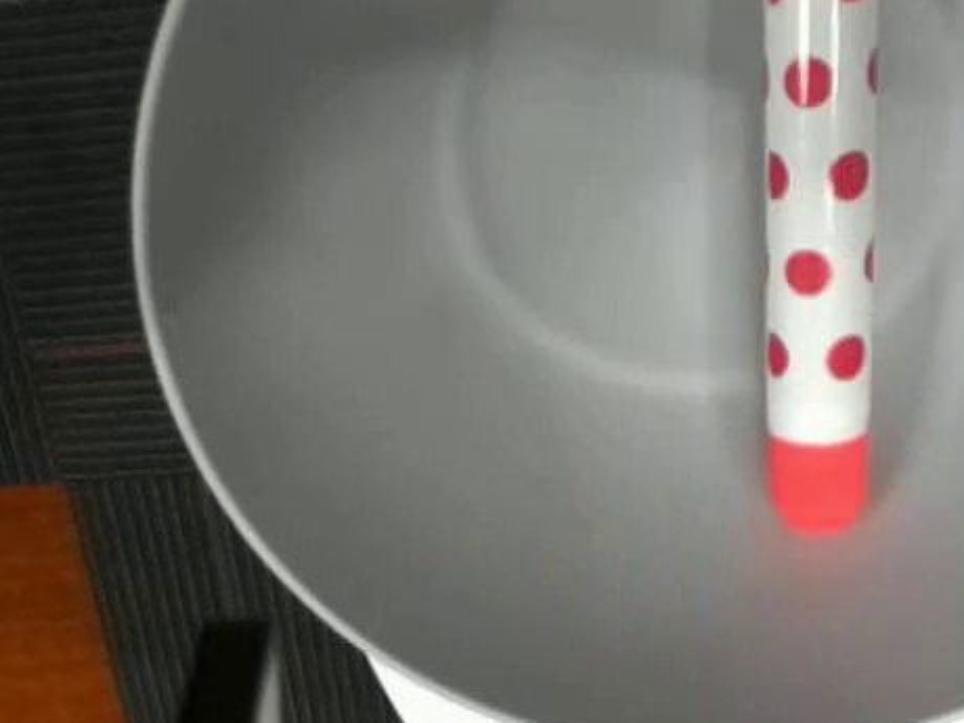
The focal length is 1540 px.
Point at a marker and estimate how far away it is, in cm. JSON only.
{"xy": [818, 168], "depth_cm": 25.5}
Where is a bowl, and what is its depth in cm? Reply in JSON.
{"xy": [344, 229], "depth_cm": 26.8}
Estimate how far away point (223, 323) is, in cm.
25.1
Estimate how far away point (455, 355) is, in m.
0.28
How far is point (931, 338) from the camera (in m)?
0.28
